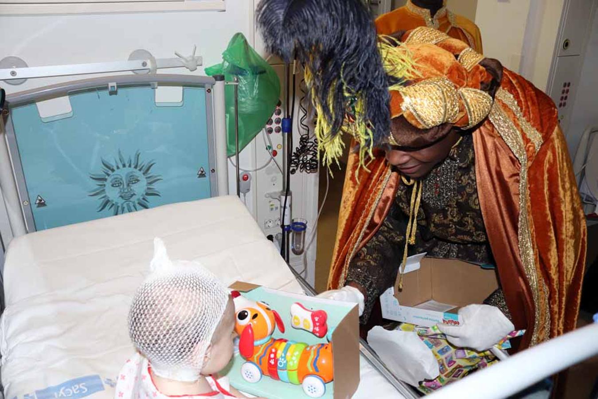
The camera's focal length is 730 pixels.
Which is closer to where the photo was taken from, the open cardboard box at (436, 291) or the white mesh cap at (176, 314)?
=> the white mesh cap
Which of these is bigger in the real scene: the white mesh cap at (176, 314) or the open cardboard box at (436, 291)?
=> the open cardboard box
30 cm of clearance, enough for the white mesh cap at (176, 314)? Return a boolean.
=> true
Give me the range from the camera to the colorful wrapping paper at (454, 356).
=> 177 cm
